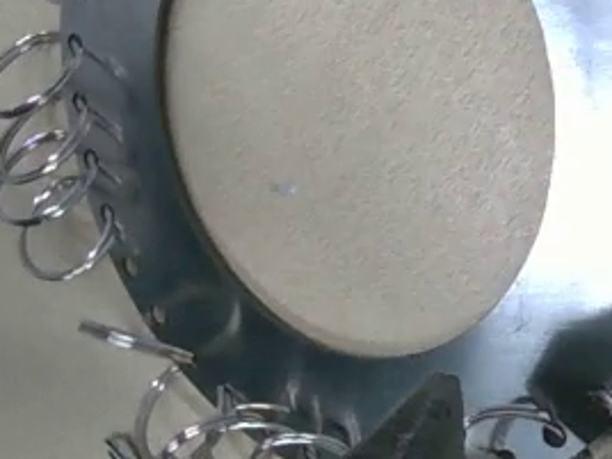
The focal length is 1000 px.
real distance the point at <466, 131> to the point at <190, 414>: 9.6 cm
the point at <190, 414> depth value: 22.1 cm
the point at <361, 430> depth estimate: 18.6 cm
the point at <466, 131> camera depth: 15.9 cm
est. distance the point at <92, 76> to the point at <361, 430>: 9.0 cm
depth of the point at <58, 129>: 22.9 cm
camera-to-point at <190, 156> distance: 20.4 cm
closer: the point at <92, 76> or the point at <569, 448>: the point at <569, 448>
